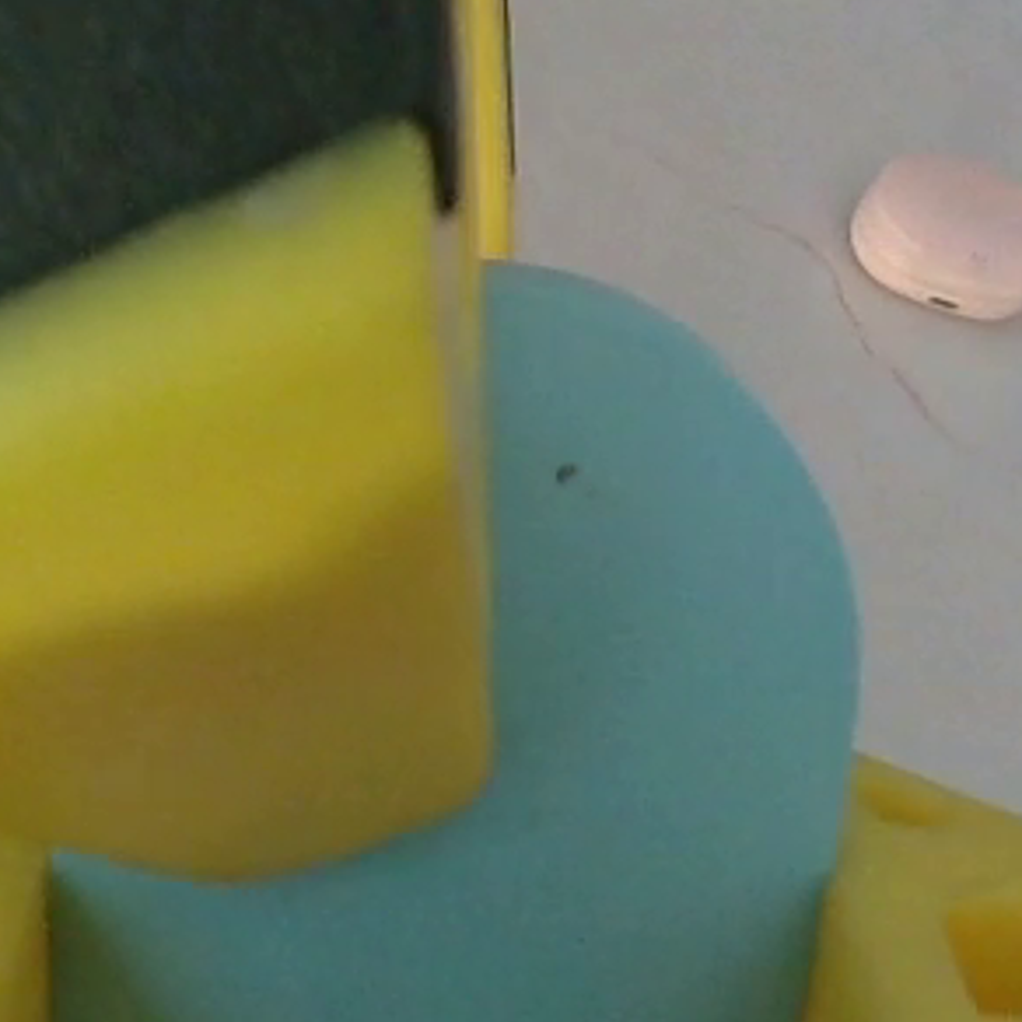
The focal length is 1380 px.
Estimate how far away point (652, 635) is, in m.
0.070
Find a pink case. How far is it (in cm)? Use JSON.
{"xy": [964, 239], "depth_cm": 38.4}
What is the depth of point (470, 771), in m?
0.065
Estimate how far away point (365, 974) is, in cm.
6.5
